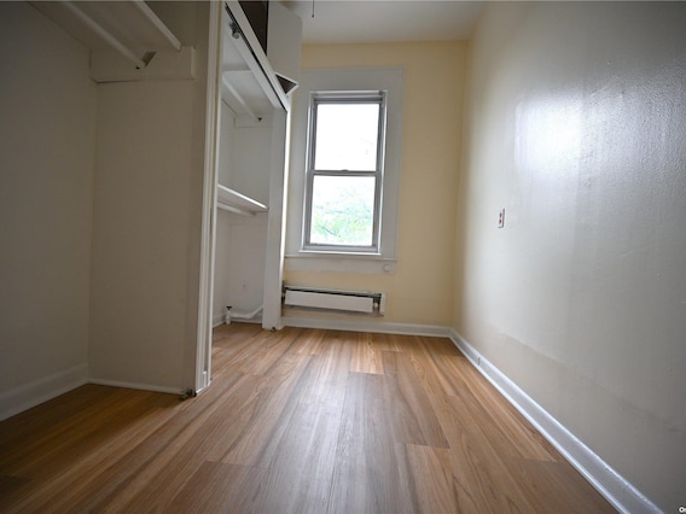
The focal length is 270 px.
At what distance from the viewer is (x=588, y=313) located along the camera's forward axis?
1011 millimetres

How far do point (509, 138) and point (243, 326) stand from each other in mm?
2624

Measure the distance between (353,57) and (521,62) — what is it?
69.1 inches

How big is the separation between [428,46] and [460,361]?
294cm

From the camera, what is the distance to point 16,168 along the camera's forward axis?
1.02 meters

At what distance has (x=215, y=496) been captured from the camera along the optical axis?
76 centimetres

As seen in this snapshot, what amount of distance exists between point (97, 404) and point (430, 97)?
3340 mm

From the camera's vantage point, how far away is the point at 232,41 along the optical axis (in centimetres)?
157

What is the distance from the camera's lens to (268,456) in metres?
0.92

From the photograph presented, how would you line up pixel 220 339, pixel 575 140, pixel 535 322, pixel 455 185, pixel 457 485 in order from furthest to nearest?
pixel 455 185, pixel 220 339, pixel 535 322, pixel 575 140, pixel 457 485

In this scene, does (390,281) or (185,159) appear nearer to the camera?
(185,159)

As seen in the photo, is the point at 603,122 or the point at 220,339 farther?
the point at 220,339

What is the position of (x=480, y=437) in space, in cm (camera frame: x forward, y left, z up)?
(113, -55, -73)

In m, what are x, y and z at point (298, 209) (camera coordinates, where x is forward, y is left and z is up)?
(2.83, 0.47, 0.50)

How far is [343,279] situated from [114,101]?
6.93ft

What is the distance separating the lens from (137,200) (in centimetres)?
130

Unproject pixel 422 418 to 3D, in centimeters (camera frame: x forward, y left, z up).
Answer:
(124, -35, -72)

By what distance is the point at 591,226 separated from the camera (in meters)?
1.02

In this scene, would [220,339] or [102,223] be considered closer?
[102,223]

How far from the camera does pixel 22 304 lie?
107 cm

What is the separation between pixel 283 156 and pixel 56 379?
2123mm

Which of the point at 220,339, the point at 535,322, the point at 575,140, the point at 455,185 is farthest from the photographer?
the point at 455,185

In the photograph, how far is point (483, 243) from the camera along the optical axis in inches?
79.5
